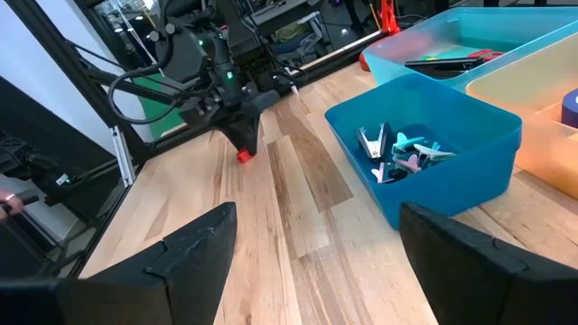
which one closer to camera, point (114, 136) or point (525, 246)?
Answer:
point (525, 246)
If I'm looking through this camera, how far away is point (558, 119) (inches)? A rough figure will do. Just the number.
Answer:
12
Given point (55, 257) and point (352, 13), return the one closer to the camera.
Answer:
point (55, 257)
